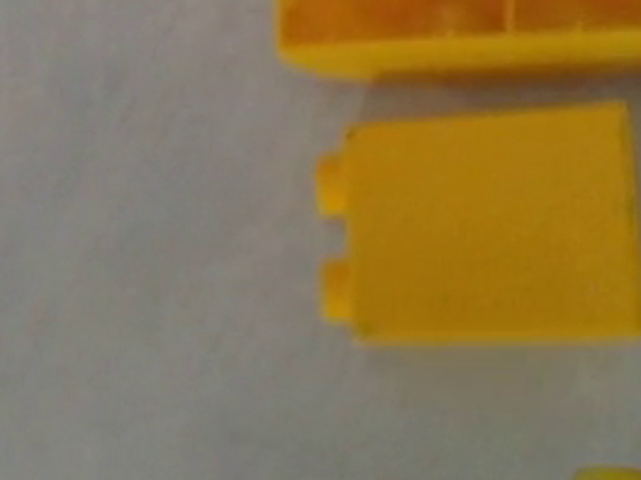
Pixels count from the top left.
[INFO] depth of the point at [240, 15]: 160 millimetres
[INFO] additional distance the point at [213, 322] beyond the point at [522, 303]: 20 millimetres
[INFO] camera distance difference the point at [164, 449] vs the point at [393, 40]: 23 millimetres
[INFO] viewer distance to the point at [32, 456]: 159 millimetres
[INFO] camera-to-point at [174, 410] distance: 157 millimetres
